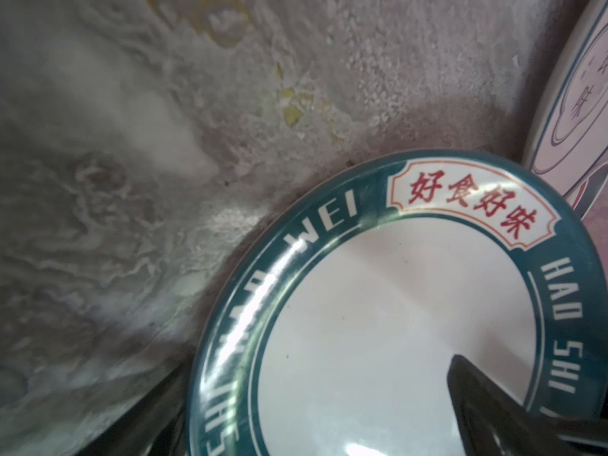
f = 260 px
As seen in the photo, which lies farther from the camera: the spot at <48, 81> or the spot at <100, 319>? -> the spot at <100, 319>
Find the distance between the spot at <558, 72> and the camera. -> approx. 10.2 cm
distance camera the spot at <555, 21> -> approx. 10.6 cm
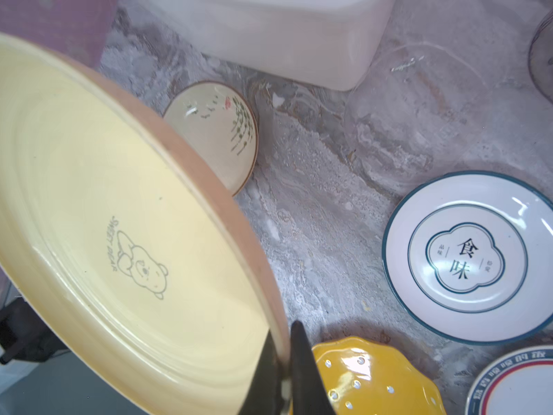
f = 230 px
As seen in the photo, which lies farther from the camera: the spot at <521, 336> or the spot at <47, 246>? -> the spot at <521, 336>
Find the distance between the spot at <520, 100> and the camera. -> approx. 24.7 cm
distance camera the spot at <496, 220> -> approx. 25.4 cm
